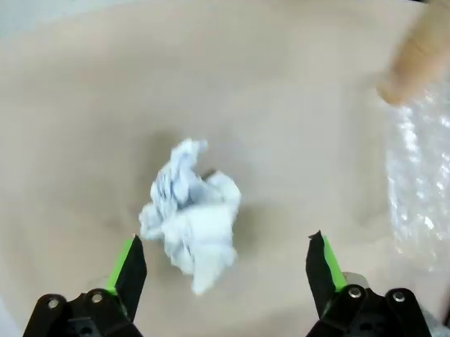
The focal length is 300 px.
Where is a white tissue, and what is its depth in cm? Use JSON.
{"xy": [192, 211], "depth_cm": 13.4}
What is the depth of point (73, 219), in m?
0.16
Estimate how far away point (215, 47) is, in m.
0.16
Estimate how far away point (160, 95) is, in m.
0.16
